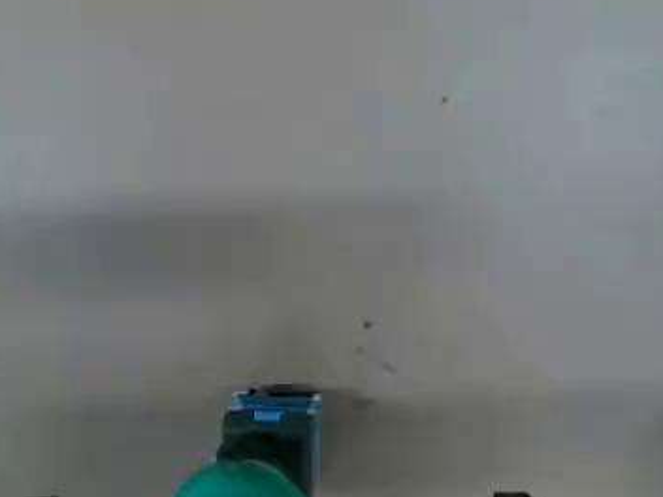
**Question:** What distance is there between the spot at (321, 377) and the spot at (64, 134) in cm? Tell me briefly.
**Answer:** 12.6 centimeters or so.

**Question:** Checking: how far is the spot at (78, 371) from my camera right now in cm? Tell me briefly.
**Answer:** 26.7 centimeters from the camera.

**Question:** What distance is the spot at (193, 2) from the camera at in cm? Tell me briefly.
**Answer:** It's roughly 24.9 centimeters from the lens.

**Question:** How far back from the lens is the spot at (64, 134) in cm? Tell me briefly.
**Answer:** The depth is 25.7 centimeters.

